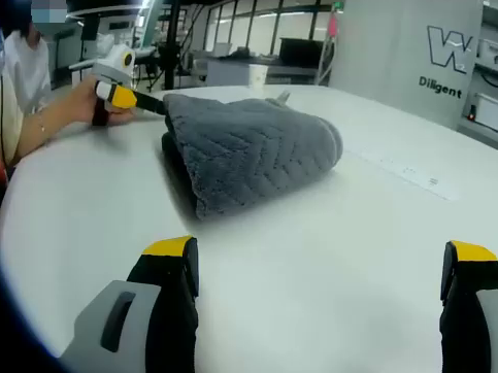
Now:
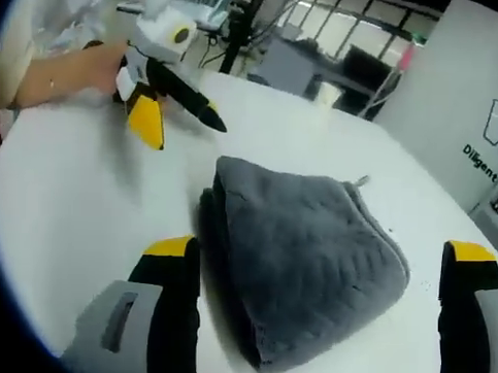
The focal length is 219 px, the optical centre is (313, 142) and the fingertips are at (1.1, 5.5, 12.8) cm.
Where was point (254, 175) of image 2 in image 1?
[188, 102]
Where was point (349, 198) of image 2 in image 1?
[271, 104]
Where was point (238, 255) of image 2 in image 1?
[184, 145]
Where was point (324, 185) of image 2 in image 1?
[247, 102]
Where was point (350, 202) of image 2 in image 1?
[271, 106]
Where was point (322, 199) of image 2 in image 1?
[246, 107]
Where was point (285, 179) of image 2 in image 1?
[214, 103]
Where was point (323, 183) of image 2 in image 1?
[246, 101]
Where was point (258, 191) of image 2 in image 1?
[192, 109]
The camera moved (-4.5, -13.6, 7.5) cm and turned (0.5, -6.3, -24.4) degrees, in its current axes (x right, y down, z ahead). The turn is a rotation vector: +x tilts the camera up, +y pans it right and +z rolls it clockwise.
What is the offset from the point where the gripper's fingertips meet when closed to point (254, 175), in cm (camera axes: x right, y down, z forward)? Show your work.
Match in image 1: (188, 102)
Lens distortion: too large to triangulate
Depth by eye ≈ 18.9 cm
Right of the camera ≈ -5.2 cm
Down from the camera ≈ 3.0 cm
Offset = (right, down, depth) - fingertips = (-5.2, 3.0, 18.9) - (1.1, 5.5, 12.8) = (-6.3, -2.5, 6.1) cm
Between the fingers? no
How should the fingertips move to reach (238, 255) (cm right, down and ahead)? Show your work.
Match in image 1: (184, 145)
Lens distortion: too large to triangulate
Depth by eye ≈ 13.6 cm
Right of the camera ≈ -5.4 cm
Down from the camera ≈ 8.1 cm
Offset = (right, down, depth) - fingertips = (-5.4, 8.1, 13.6) - (1.1, 5.5, 12.8) = (-6.5, 2.6, 0.8) cm
Between the fingers? no
